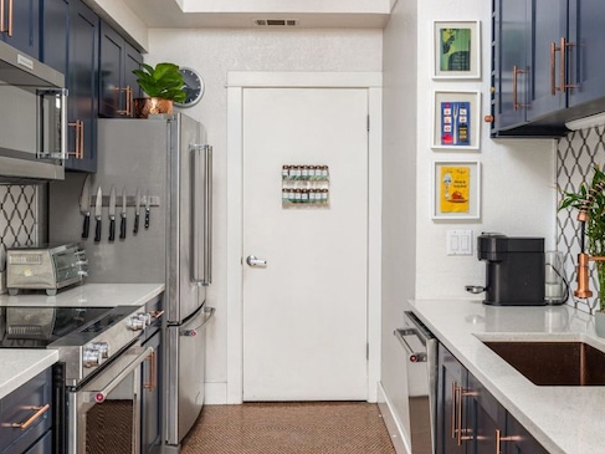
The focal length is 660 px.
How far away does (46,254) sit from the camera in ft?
9.58

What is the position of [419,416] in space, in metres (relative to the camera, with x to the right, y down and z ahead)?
(0.46, 0.75, 2.61)

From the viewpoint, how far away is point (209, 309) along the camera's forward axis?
4.10 meters

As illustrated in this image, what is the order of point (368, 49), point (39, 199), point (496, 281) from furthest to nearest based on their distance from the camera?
point (368, 49), point (39, 199), point (496, 281)

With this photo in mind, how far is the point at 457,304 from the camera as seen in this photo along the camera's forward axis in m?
2.78

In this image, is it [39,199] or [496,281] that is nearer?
[496,281]

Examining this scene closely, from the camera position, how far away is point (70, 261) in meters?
3.12

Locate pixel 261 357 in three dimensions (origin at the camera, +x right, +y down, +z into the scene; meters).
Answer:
(-0.26, 0.84, 4.26)

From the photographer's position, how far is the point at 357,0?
3.80m

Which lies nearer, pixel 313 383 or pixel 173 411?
pixel 173 411

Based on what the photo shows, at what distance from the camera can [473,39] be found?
290 cm

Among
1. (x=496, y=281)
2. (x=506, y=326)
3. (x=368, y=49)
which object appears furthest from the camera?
(x=368, y=49)

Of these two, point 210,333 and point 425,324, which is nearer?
point 425,324

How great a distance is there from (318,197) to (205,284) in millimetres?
949

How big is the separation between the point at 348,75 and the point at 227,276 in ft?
4.92

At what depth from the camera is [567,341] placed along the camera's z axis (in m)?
2.11

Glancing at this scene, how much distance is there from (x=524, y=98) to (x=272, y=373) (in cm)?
255

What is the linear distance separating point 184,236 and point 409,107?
133 cm

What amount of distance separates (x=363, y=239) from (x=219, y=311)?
40.8 inches

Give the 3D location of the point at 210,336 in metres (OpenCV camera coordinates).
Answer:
(-0.59, 0.70, 4.24)

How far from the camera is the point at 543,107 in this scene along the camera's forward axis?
7.16ft

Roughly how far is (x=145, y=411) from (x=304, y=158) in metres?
1.89

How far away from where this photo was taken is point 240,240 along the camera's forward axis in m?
4.22
